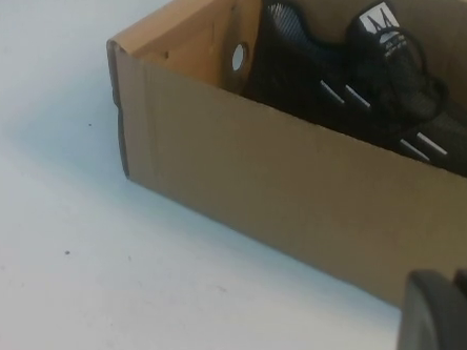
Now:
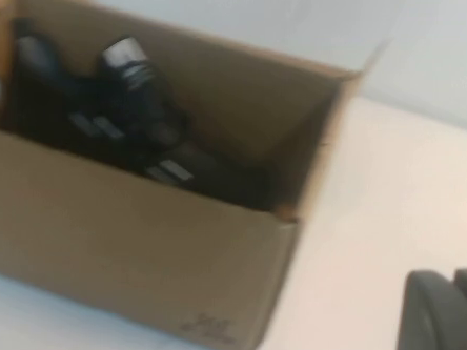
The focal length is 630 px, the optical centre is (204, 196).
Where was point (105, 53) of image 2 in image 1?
[358, 19]
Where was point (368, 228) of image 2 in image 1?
out of view
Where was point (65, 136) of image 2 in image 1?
[310, 105]
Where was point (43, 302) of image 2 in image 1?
[286, 269]
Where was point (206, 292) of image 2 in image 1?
out of view
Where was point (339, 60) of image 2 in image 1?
out of view
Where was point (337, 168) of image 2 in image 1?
out of view
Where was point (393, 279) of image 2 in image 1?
out of view
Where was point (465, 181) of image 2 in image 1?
out of view
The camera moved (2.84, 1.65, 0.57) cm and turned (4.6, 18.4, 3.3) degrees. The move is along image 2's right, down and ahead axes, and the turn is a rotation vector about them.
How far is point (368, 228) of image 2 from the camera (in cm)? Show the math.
In image 1: out of view, so can't triangulate
Estimated depth ≈ 56.0 cm
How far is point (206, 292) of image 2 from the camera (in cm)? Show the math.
In image 1: out of view, so can't triangulate
Estimated depth ≈ 38.5 cm
